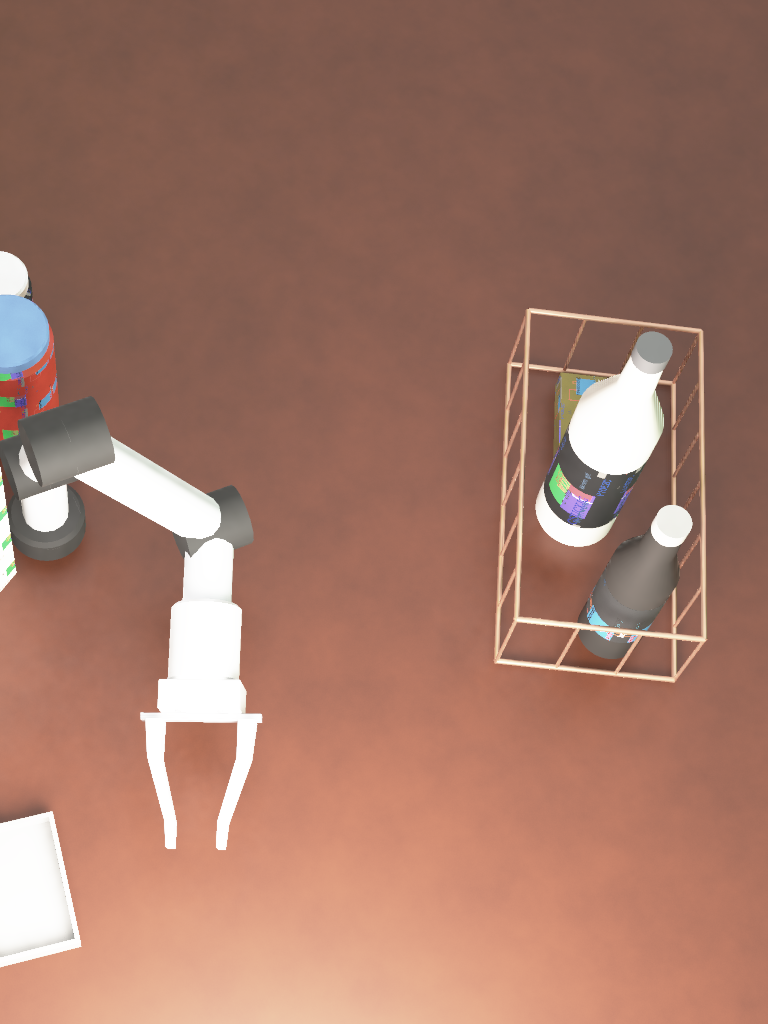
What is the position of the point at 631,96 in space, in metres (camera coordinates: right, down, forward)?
(0.266, -0.447, 1.958)

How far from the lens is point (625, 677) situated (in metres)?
1.66

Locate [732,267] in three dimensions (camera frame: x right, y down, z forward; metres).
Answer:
(0.359, -0.252, 1.876)

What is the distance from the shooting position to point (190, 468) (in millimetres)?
1702

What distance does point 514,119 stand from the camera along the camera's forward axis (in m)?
1.93

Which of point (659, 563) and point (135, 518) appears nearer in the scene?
point (659, 563)

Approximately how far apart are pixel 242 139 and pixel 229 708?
26.60 inches

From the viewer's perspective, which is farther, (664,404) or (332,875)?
(664,404)

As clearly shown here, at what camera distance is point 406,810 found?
1.58 m

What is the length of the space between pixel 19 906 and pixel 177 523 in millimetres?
345

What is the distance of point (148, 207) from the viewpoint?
1.82 m

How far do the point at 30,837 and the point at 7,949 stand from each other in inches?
3.72

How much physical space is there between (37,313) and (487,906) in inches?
25.23

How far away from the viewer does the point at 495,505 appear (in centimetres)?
172.3

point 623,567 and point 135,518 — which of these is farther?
point 135,518

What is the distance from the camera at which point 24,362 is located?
5.113 ft

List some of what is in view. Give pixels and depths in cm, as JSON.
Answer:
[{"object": "bottle", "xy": [635, 584], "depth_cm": 153.6}]

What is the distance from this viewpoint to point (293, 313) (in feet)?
5.87
